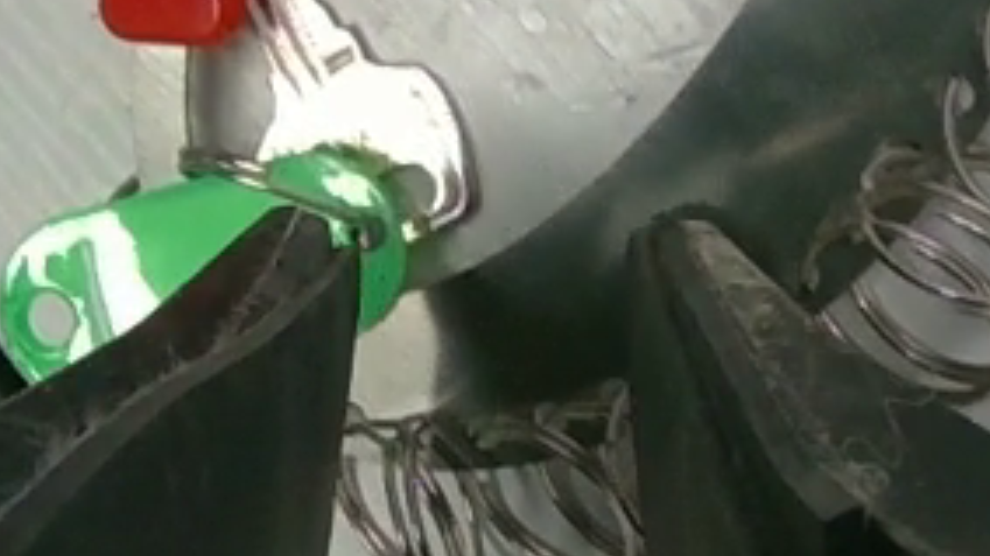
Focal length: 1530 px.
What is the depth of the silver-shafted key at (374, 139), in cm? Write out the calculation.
Physical span ≈ 3.0 cm
Edges: (266, 51), (465, 212)
Apparent span = sqrt((465 - 266)^2 + (212 - 51)^2) = 256 px
Depth = focal length * physical span / apparent span = 1530 * 3.0 / 256 = 17.9 cm
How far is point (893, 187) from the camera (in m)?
0.15
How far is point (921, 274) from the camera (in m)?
0.16
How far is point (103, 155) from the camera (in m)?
0.19
